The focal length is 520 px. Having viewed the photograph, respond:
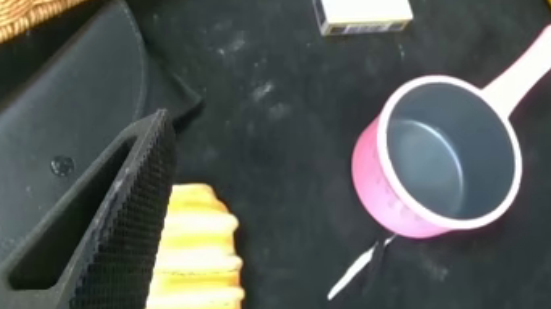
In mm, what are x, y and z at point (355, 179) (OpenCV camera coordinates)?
(49, 15, 312)

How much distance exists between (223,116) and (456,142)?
0.15m

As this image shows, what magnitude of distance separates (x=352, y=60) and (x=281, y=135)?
74mm

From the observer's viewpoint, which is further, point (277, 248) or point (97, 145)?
point (277, 248)

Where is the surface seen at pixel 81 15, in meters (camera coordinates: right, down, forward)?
(-0.113, -0.082, 0.314)

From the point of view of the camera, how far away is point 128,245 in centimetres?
9.6

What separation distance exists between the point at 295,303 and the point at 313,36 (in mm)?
167

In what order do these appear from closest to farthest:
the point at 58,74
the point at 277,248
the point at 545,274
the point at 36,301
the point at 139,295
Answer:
the point at 36,301
the point at 139,295
the point at 58,74
the point at 277,248
the point at 545,274

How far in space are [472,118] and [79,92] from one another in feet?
0.71

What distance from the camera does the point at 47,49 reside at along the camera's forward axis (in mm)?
306

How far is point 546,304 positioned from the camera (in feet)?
1.03

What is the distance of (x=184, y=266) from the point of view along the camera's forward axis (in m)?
0.25

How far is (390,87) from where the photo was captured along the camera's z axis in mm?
339

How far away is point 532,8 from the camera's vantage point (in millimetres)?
387

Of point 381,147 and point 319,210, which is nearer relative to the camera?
point 381,147

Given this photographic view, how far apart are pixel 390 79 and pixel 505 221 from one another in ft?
0.39

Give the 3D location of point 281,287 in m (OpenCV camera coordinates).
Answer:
(0.004, 0.072, 0.287)

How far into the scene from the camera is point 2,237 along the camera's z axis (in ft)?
0.80

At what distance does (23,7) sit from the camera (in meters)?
0.29

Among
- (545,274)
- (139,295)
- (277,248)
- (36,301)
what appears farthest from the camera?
(545,274)

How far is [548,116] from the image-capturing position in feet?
1.18

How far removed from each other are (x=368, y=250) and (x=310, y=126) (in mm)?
82

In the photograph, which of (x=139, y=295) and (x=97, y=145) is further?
(x=97, y=145)
